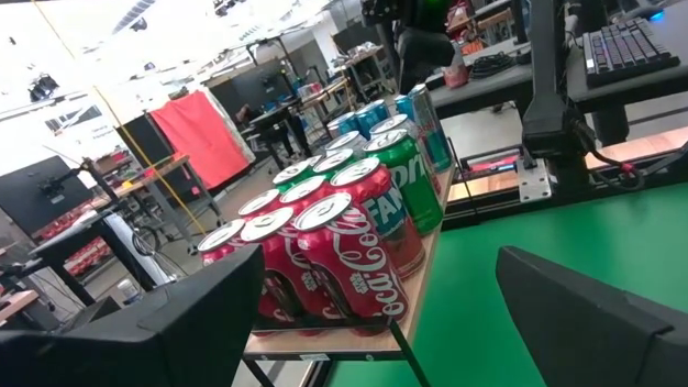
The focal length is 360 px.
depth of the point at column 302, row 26 The camera is 543.2 centimeters from the point at column 302, row 26.
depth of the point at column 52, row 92 The camera is 461.9 centimeters from the point at column 52, row 92.
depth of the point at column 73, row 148 The camera is 474.6 centimeters from the point at column 73, row 148.
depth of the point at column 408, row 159 The camera is 38.8 centimeters from the point at column 408, row 159.
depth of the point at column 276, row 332 The camera is 37.5 centimeters from the point at column 276, row 332.
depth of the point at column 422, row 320 The camera is 51.6 centimeters from the point at column 422, row 320.
